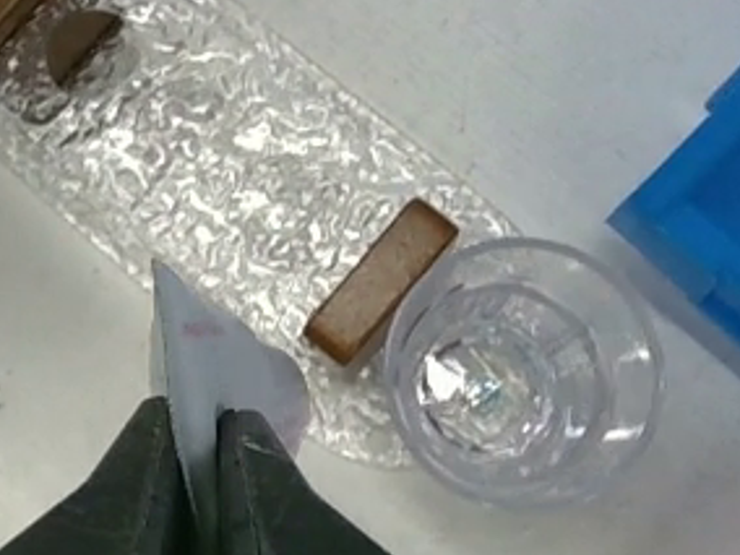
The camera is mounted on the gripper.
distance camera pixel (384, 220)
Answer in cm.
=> about 41.9 cm
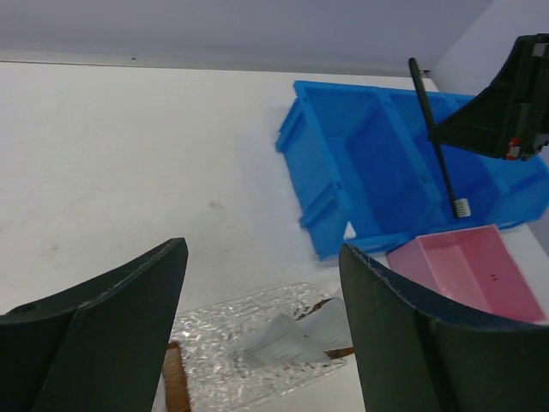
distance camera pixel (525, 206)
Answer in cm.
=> about 61.6 cm
